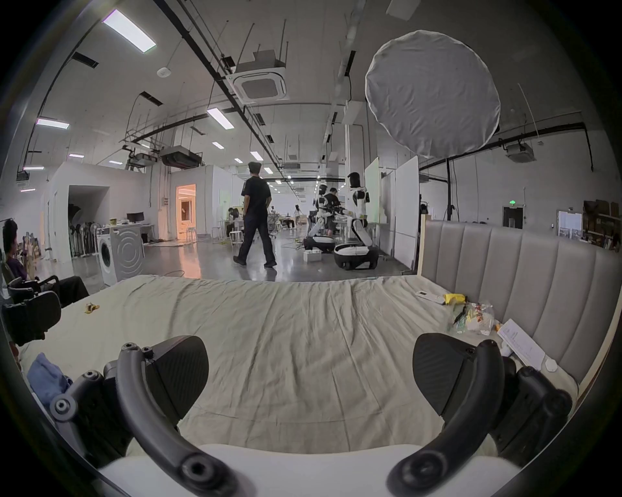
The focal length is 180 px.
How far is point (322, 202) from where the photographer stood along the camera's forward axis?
3.872 m

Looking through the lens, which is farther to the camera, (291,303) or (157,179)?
(157,179)

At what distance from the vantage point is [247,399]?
27.4 centimetres

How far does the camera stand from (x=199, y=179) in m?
5.995

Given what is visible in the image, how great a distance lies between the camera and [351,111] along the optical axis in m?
3.544

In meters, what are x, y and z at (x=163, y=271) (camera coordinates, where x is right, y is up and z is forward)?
(-2.751, -0.425, 2.687)

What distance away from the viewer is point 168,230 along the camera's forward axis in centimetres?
597.6

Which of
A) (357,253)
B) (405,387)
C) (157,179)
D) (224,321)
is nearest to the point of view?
(405,387)

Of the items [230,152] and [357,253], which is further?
[230,152]

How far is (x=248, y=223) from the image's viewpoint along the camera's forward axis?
3066 millimetres

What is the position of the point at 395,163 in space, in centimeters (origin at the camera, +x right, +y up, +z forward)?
(319.1, 324.0, 600.7)

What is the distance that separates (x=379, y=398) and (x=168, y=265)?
4.226 meters

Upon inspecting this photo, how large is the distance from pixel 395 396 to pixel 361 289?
602 millimetres

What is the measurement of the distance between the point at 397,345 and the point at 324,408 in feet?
0.931

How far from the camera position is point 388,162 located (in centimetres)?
594.0

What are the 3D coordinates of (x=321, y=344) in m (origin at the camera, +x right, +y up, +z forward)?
(0.029, -0.270, 0.472)

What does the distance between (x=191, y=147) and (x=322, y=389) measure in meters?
8.307

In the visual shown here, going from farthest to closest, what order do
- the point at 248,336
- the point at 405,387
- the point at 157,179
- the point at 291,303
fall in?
the point at 157,179 → the point at 291,303 → the point at 248,336 → the point at 405,387

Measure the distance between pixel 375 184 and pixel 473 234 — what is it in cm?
343.0

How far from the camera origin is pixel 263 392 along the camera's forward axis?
301 millimetres

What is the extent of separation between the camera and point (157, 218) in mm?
5410

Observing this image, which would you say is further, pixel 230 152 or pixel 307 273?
pixel 230 152

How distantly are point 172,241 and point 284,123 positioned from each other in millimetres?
6089
